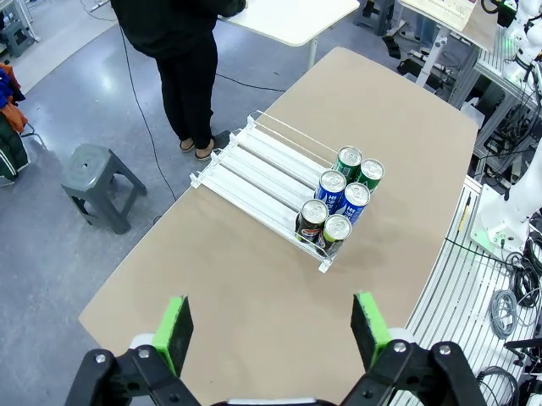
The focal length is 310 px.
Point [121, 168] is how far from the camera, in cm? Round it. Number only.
144
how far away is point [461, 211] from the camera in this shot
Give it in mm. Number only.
879
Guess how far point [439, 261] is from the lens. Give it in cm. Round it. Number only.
80
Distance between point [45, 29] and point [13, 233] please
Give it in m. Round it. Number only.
3.19
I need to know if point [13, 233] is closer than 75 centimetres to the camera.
no
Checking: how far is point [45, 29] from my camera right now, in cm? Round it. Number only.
280
